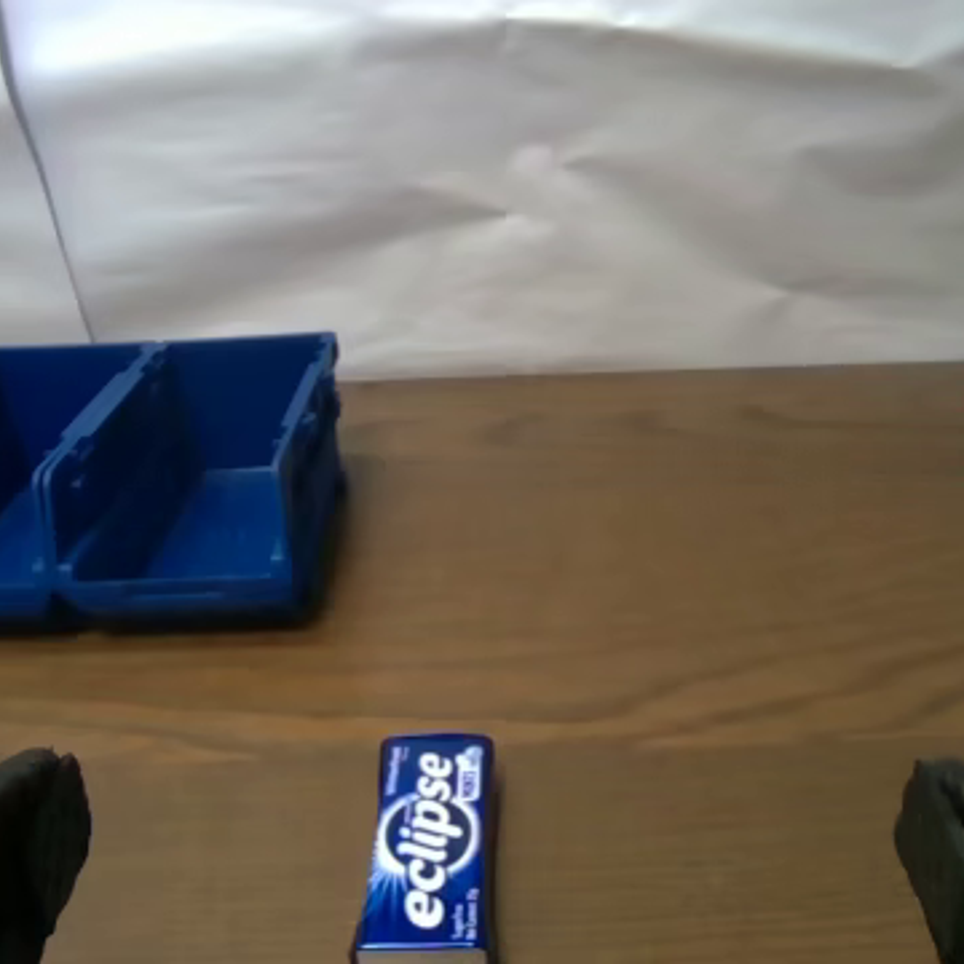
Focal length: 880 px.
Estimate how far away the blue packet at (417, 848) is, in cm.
24.6
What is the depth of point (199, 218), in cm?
52.9
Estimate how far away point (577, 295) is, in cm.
55.1
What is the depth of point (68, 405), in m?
0.47
